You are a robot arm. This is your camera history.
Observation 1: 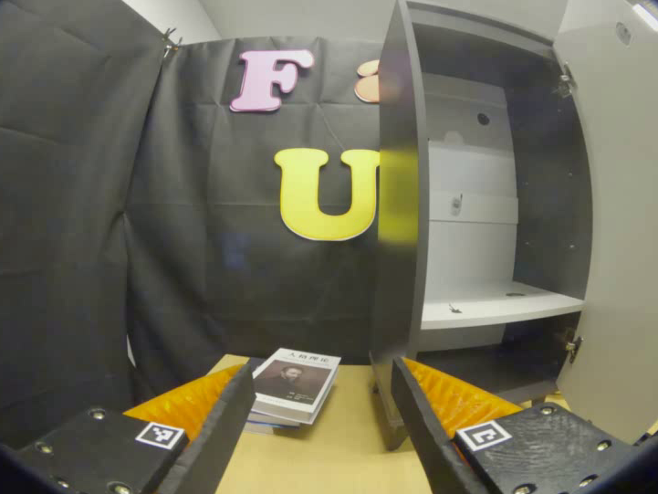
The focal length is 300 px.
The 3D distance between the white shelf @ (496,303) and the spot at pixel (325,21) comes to 2.900 metres.
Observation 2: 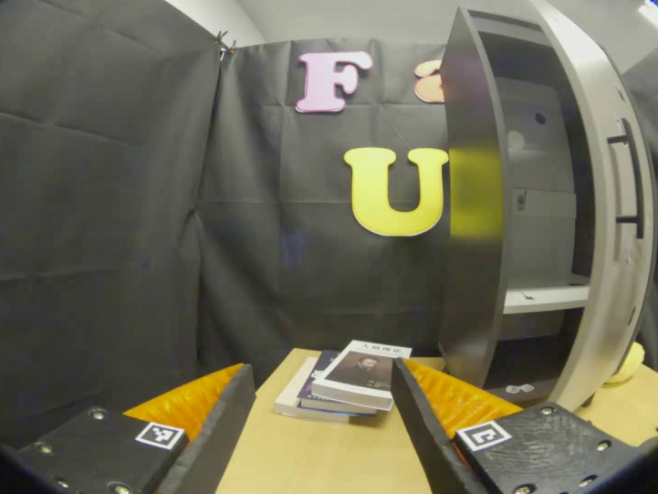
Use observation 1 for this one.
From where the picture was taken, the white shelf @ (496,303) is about 0.494 metres away.
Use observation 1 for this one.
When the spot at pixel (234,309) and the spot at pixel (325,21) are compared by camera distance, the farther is the spot at pixel (325,21).
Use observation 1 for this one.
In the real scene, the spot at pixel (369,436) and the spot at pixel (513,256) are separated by 0.643 metres, point to point.
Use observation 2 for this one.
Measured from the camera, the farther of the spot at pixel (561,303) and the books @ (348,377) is the books @ (348,377).
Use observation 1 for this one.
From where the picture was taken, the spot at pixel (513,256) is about 0.699 metres away.
